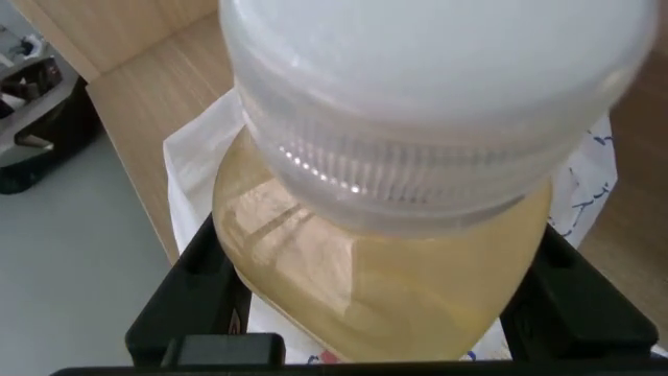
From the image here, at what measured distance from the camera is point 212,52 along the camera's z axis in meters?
0.479

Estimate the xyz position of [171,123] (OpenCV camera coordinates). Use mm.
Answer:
(-192, -77, 404)

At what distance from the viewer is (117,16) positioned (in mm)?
444

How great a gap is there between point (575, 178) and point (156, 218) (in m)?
0.335

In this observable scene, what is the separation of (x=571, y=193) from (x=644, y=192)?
0.143 m

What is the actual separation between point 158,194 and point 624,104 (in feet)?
1.511

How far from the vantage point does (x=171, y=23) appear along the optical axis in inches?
19.15

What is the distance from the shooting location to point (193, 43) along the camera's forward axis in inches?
19.83

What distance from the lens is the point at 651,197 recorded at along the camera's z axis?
0.266 m

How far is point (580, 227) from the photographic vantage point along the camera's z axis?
0.177 m

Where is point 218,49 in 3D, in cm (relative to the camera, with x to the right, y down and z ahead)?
(-16.3, -19.7, 48.2)

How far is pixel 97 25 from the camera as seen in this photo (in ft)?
1.439

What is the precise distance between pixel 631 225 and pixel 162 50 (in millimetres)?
581

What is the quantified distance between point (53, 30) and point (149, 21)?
11.0cm

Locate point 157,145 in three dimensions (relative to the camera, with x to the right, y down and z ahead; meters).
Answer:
(-0.201, -0.049, 0.386)

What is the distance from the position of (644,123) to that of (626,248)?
13.7 cm

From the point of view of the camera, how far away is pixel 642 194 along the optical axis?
0.269m

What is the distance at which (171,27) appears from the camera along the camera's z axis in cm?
48.9
